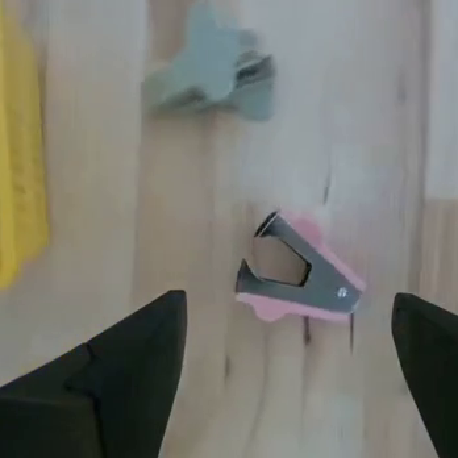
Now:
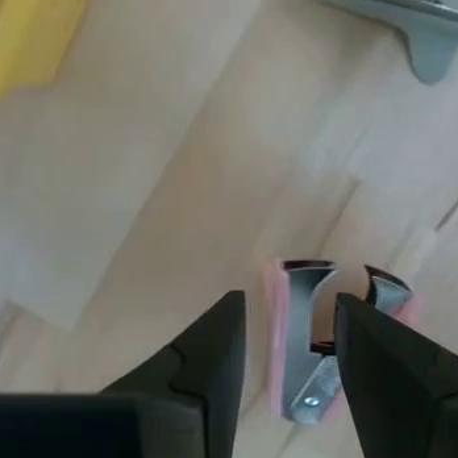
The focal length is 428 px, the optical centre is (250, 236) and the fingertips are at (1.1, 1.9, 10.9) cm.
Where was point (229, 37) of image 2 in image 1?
[131, 167]
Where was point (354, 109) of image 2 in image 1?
[227, 162]
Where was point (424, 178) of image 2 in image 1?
[296, 175]
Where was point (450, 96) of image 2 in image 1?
[285, 120]
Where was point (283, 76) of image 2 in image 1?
[174, 169]
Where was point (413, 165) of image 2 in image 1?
[284, 171]
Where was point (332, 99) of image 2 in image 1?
[210, 164]
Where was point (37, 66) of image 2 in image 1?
[32, 245]
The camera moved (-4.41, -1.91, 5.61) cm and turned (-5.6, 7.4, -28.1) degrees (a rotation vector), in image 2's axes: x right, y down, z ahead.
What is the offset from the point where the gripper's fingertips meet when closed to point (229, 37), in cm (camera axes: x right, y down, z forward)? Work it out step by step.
In image 1: (131, 167)
Lens distortion: small
Without the rotation = (131, 167) rotated by (5.6, -7.4, 28.1) degrees = (128, 56)
Parallax in x = 128 - 229 = -101 px
Pixels from centre = 128 - 250 = -122 px
Depth = (focal length * move right - pixels from centre * move ahead) / parallax = (428 * (-4.41) - (-122) * 5.61) / (-101) = (-1887.48 - (-684.42)) / (-101) = -1203.06 / (-101) = 11.9 cm
Right of the camera = (x - centre x) * depth / focal length = (229 - 250) * 11.9 / 428 = -0.6 cm
Down from the camera = (y - centre y) * depth / focal length = (37 - 236) * 11.9 / 428 = -5.5 cm
Offset = (right, down, depth) - fingertips = (-0.6, -5.5, 11.9) - (1.1, 1.9, 10.9) = (-1.7, -7.4, 1.0) cm
Between the fingers? no
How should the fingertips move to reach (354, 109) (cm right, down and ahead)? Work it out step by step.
In image 1: (227, 162)
Lens distortion: small
Without the rotation = (227, 162) rotated by (5.6, -7.4, 28.1) degrees = (221, 103)
Parallax in x = 221 - 354 = -133 px
Pixels from centre = 221 - 250 = -29 px
Depth = (focal length * move right - pixels from centre * move ahead) / parallax = (428 * (-4.41) - (-29) * 5.61) / (-133) = (-1887.48 - (-162.69)) / (-133) = -1724.79 / (-133) = 13.0 cm
Right of the camera = (x - centre x) * depth / focal length = (354 - 250) * 13.0 / 428 = 3.2 cm
Down from the camera = (y - centre y) * depth / focal length = (109 - 236) * 13.0 / 428 = -3.9 cm
Offset = (right, down, depth) - fingertips = (3.2, -3.9, 13.0) - (1.1, 1.9, 10.9) = (2.1, -5.8, 2.1) cm
Between the fingers? no
